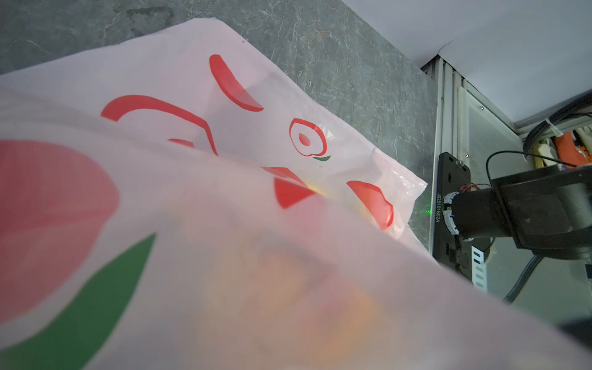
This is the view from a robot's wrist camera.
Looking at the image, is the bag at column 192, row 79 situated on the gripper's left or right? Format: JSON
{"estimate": "left"}
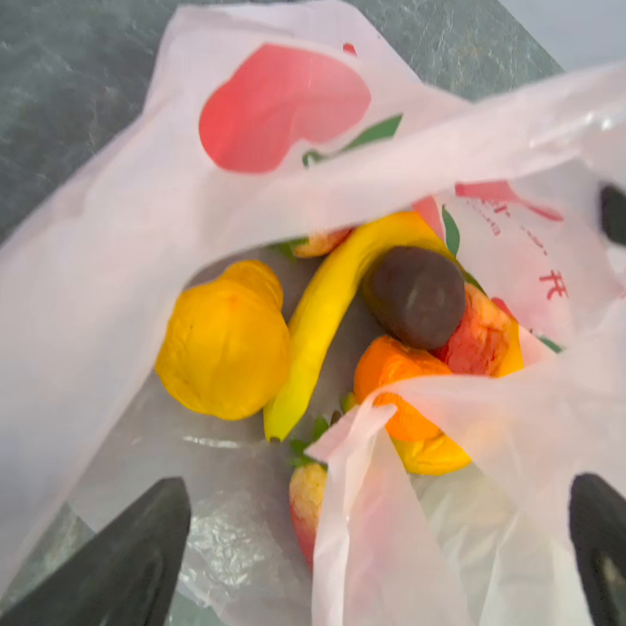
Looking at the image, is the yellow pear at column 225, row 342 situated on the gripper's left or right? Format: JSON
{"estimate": "left"}
